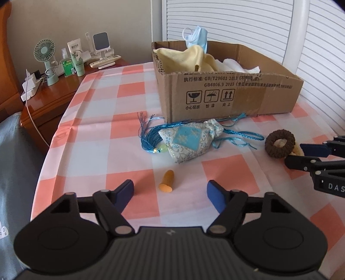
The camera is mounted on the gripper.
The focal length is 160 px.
How much distance separates the camera from the surface at [216, 178]? Answer in a sentence. From where the picture was taken, the surface at [216, 178] is about 0.170 meters away.
Is the camera closer to the surface at [279, 206] than to the small orange earplug at [167, 180]? yes
Which one is less deep in the scene, the blue-patterned sachet at [190, 142] or the wooden nightstand at [49, 101]? Answer in a sentence. Out of the blue-patterned sachet at [190, 142] and the wooden nightstand at [49, 101], closest to the camera is the blue-patterned sachet.
closer to camera: the surface at [289, 44] or the cardboard box at [215, 96]? Answer in a sentence. Weighing the surface at [289, 44] against the cardboard box at [215, 96] for camera distance, the nearer is the cardboard box at [215, 96].
How far is the brown scrunchie at [280, 143] from where the picture was taken? Answer in a sentence. From the lens, the brown scrunchie at [280, 143] is about 0.182 meters away.
The surface at [95, 168] — depth? Answer in a sentence. As far as I can tell, the surface at [95, 168] is 0.179 meters from the camera.
Who is nearer to the camera, the surface at [195, 53] or the surface at [278, 172]? Answer in a sentence. Of the surface at [195, 53] and the surface at [278, 172], nearest the camera position is the surface at [278, 172].
